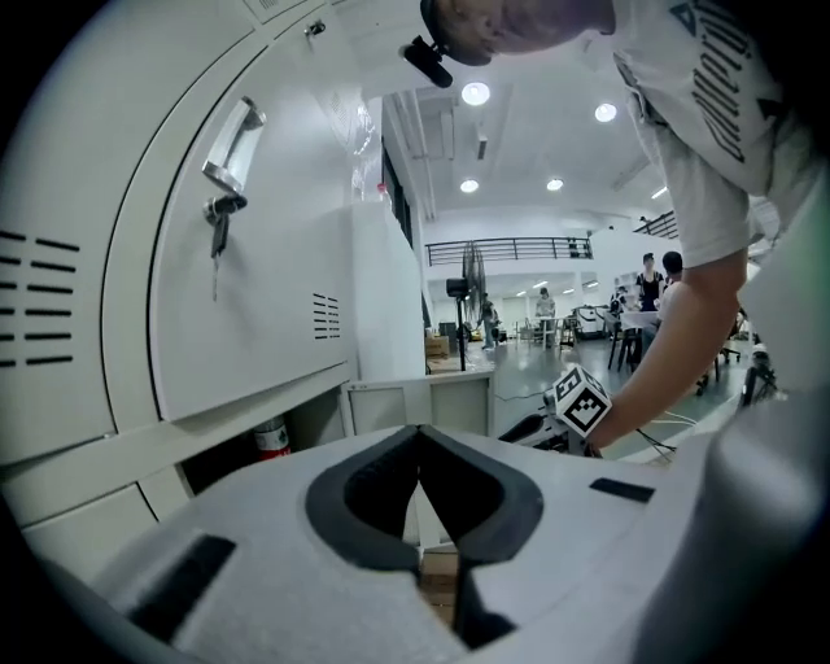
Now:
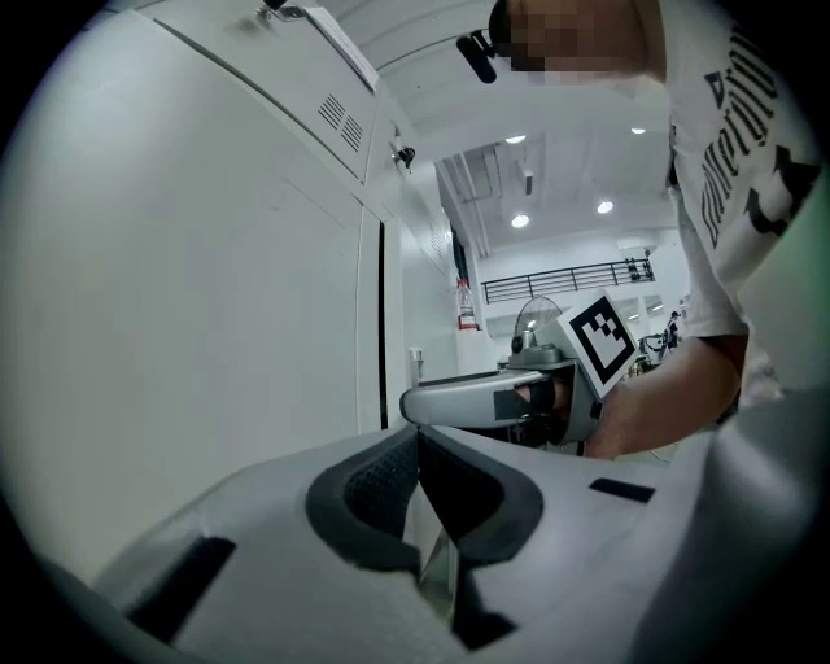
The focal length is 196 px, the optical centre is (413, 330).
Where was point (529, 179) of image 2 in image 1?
[483, 144]
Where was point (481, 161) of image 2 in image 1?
[437, 120]
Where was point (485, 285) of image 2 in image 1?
[429, 248]
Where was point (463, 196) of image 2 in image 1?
[414, 152]
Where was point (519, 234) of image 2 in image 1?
[467, 199]
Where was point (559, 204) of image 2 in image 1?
[510, 175]
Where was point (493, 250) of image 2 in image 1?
[440, 213]
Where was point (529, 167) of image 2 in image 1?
[485, 133]
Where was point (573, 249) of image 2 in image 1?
[518, 221]
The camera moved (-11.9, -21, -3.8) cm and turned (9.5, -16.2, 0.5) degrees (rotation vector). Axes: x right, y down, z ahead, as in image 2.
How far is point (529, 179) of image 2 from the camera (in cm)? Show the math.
Match in image 1: (483, 144)
Lens distortion: too large to triangulate
Depth ≈ 315.3 cm
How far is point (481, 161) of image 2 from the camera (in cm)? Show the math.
Match in image 1: (437, 120)
Lens distortion: too large to triangulate
Depth ≈ 321.5 cm
